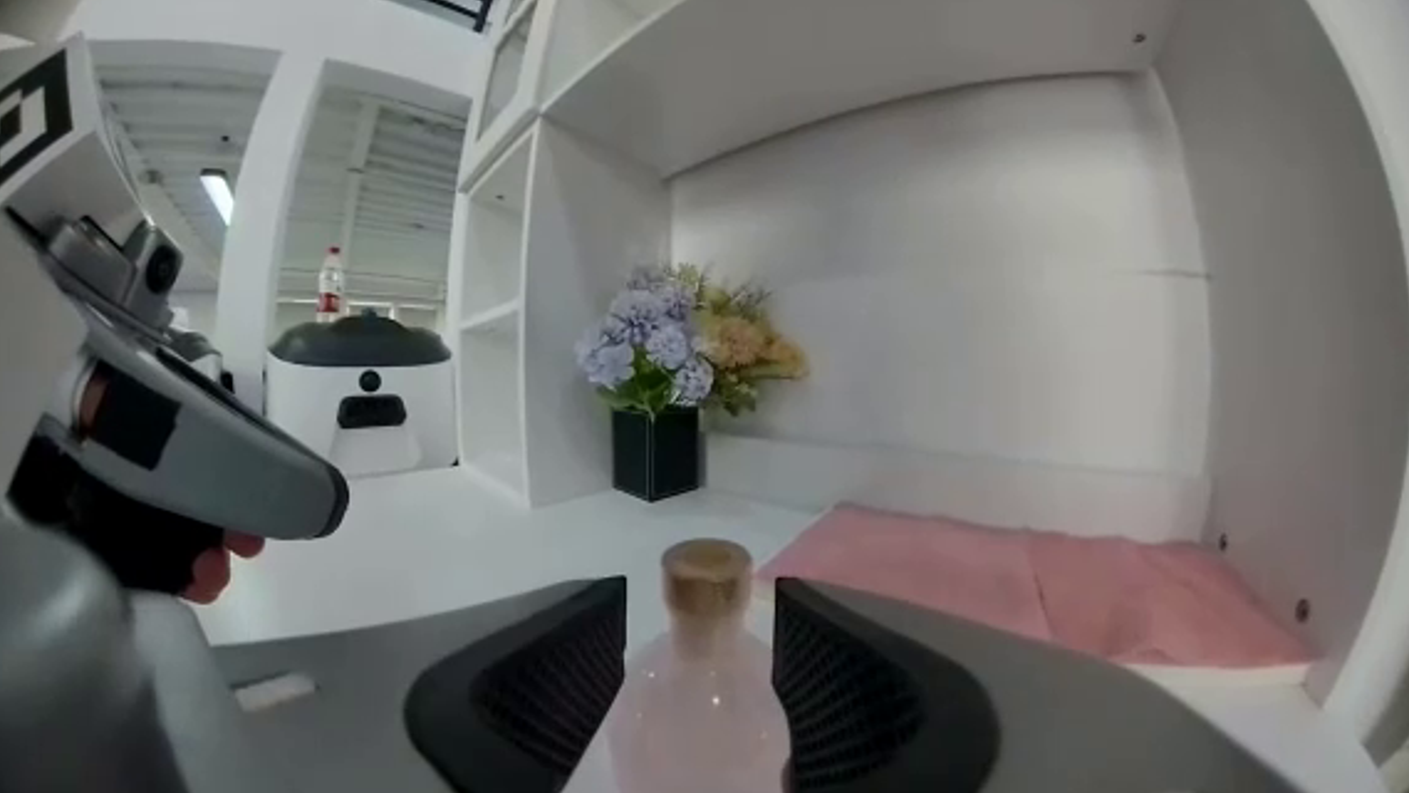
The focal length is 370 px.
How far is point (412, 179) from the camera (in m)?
2.01
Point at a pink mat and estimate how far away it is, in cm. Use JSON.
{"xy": [1033, 583], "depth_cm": 20.0}
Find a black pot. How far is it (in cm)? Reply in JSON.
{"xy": [657, 452], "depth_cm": 45.1}
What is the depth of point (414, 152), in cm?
173.8
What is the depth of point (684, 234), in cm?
54.7
